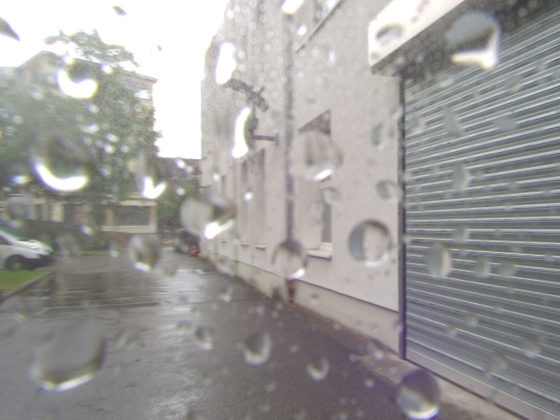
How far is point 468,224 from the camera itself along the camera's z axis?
4.28m

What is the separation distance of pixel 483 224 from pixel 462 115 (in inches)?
40.6

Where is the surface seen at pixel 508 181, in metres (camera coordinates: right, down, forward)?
(1.88, -0.23, 3.77)

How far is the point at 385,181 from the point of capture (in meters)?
5.83

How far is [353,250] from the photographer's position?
676 cm

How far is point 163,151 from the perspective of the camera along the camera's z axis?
37.7 m

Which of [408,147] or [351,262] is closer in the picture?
[408,147]

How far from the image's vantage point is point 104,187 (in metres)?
33.0

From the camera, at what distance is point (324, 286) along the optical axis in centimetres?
789

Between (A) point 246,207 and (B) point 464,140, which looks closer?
(B) point 464,140

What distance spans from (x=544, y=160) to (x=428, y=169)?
161 centimetres

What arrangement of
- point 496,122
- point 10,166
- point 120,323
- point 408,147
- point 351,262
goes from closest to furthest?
1. point 496,122
2. point 408,147
3. point 351,262
4. point 120,323
5. point 10,166

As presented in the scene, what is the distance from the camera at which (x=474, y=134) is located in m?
4.20

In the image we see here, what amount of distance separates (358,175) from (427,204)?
1.78 m

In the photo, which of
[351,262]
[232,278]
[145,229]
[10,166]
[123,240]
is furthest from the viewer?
[145,229]

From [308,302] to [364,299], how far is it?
2.53m

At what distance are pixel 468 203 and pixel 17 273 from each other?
1440 cm

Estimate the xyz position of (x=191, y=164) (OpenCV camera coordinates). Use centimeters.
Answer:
(-385, -193, 2196)

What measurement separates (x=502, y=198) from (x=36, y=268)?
19.0 m

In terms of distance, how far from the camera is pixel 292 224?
31.5 feet

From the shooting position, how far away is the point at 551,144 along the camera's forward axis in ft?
10.9

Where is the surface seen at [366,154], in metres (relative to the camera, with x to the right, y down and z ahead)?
(1.17, -0.71, 6.36)
